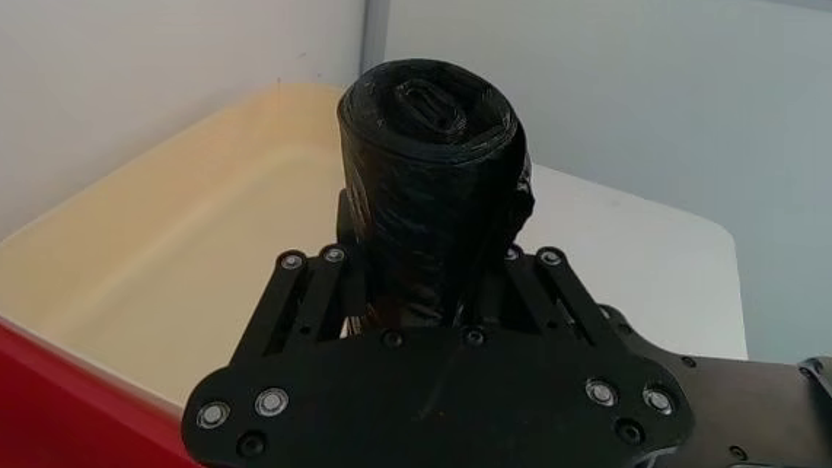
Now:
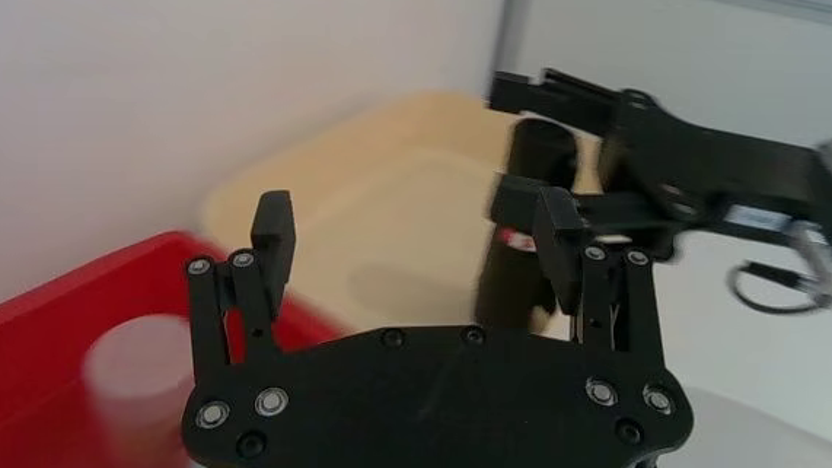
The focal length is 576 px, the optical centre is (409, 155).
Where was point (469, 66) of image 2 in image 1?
[338, 46]
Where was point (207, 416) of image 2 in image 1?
on the gripper
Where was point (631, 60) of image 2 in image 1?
[500, 30]
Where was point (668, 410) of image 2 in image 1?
on the gripper
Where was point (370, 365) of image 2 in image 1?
on the gripper
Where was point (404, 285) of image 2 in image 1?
hidden
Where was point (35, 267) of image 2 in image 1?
out of view
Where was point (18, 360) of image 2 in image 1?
out of view
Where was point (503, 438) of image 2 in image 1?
on the gripper
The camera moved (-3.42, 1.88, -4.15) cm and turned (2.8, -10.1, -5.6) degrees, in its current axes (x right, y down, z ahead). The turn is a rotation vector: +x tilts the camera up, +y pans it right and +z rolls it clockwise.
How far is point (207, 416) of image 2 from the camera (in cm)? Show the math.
Match in image 1: it moves with the camera, so can't triangulate
Estimated depth: about 10.1 cm
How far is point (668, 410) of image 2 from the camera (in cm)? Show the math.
Match in image 1: it moves with the camera, so can't triangulate
Estimated depth: about 10.1 cm
